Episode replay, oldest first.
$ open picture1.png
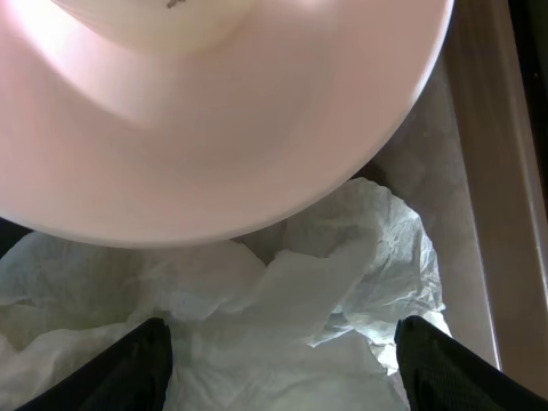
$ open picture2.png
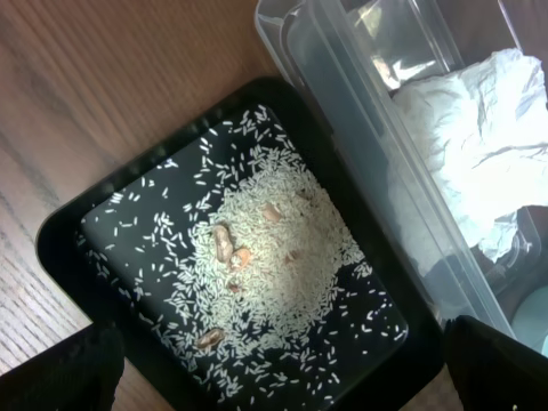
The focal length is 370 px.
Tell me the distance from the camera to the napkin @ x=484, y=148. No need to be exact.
29 cm.

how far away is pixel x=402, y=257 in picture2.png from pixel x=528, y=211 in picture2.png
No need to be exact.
13 cm.

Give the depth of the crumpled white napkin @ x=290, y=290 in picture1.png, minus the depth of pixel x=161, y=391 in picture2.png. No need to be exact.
-17 cm.

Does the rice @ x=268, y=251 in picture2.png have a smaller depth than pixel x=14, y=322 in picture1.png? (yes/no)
No.

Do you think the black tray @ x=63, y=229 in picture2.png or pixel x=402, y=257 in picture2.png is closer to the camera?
The black tray @ x=63, y=229 in picture2.png.

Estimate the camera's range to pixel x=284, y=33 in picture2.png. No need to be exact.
27 cm.

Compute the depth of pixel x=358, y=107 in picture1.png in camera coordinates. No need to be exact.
8 cm.

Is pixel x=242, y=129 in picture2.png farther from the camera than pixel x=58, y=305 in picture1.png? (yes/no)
Yes.

